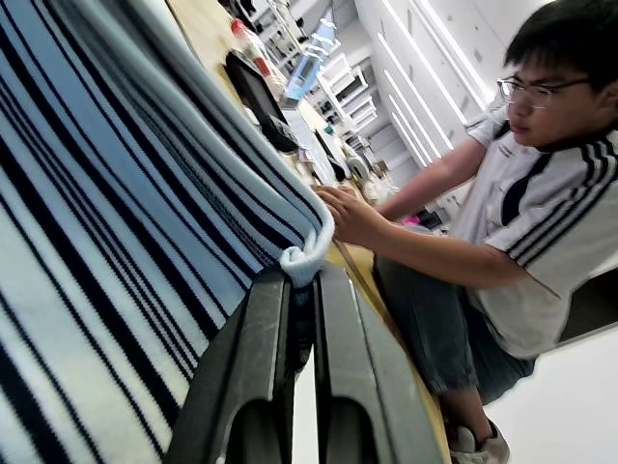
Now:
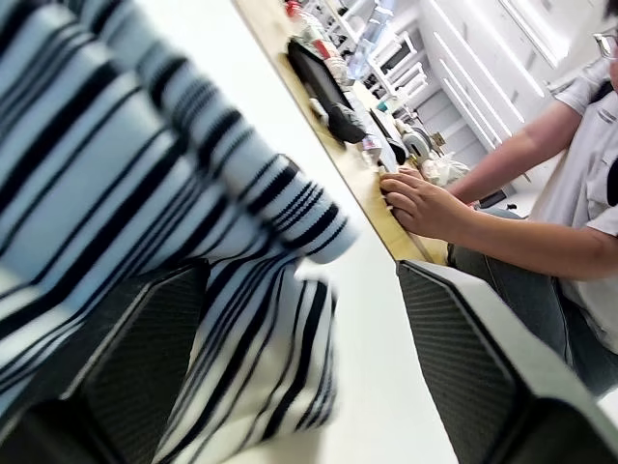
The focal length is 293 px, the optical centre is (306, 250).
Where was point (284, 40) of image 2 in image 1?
[223, 52]
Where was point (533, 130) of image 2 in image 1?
[448, 159]
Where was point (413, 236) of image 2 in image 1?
[339, 244]
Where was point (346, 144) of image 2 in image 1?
[281, 154]
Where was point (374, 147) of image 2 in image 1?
[307, 160]
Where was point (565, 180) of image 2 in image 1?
[472, 204]
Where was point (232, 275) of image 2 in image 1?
moved
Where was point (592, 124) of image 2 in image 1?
[494, 156]
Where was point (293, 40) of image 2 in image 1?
[231, 53]
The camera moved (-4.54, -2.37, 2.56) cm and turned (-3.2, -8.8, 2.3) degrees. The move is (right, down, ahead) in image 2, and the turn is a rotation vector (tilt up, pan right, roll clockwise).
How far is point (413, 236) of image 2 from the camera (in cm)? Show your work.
Match in image 1: (339, 244)
Lens distortion: small
Corrected for the turn = (339, 244) rotated by (3.2, 8.8, -2.3) degrees = (385, 225)
Parallax in x = 385 − 413 = -28 px
Pixels from centre = 385 − 306 = 79 px
Depth = (focal length × move right − pixels from centre × move ahead) ÷ parallax = (293 × (-4.54) − 79 × 2.56) ÷ (-28) = (-1330.22 − 202.24) ÷ (-28) = -1532.46 ÷ (-28) = 54.7 cm
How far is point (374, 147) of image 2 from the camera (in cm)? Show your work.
Match in image 1: (307, 160)
Lens distortion: small
Corrected for the turn = (307, 160) rotated by (3.2, 8.8, -2.3) degrees = (349, 140)
Parallax in x = 349 − 374 = -25 px
Pixels from centre = 349 − 306 = 43 px
Depth = (focal length × move right − pixels from centre × move ahead) ÷ parallax = (293 × (-4.54) − 43 × 2.56) ÷ (-25) = (-1330.22 − 110.08) ÷ (-25) = -1440.3 ÷ (-25) = 57.6 cm
